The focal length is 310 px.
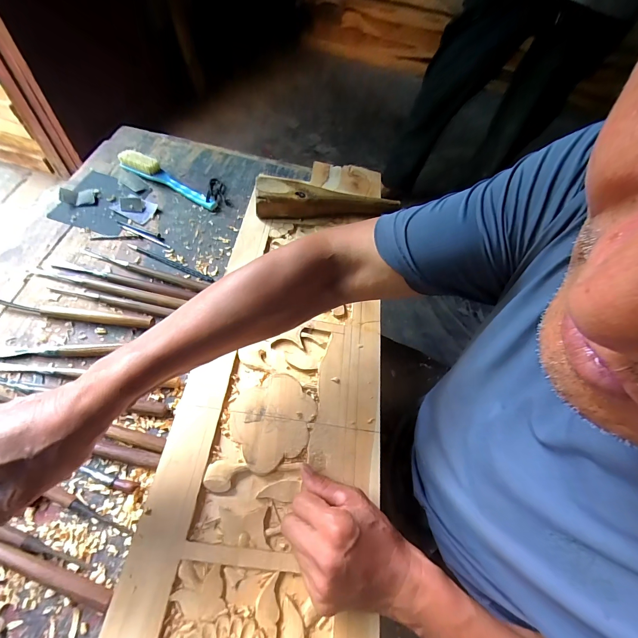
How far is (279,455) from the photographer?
372 mm

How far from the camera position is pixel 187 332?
0.268 metres

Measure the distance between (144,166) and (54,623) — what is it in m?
0.683

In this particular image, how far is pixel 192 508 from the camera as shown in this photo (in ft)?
1.094

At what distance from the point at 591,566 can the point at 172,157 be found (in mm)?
851

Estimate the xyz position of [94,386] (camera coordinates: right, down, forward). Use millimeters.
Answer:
(-180, 54, 248)

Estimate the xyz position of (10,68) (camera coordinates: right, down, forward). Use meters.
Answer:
(-0.901, -0.732, 0.902)

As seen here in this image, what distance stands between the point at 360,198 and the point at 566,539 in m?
0.542

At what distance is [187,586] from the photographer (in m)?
0.301

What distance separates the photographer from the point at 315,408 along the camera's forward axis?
404 millimetres

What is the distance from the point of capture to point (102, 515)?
36.0cm

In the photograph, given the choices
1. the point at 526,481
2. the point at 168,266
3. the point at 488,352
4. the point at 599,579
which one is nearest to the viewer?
the point at 599,579

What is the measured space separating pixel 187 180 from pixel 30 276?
333mm

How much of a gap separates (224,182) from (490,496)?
27.84 inches

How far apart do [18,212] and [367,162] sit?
4.738 feet

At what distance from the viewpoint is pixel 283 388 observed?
0.411 meters

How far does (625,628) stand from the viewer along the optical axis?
166 mm

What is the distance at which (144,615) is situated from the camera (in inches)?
11.21

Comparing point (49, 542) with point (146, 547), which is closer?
point (146, 547)

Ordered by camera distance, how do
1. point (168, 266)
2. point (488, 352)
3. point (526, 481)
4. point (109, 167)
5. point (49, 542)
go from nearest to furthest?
point (526, 481) < point (488, 352) < point (49, 542) < point (168, 266) < point (109, 167)

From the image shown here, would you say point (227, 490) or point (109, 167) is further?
point (109, 167)

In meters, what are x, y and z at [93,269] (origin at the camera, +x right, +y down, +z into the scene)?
(-0.374, -0.082, 0.511)

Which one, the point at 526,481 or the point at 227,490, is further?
the point at 227,490
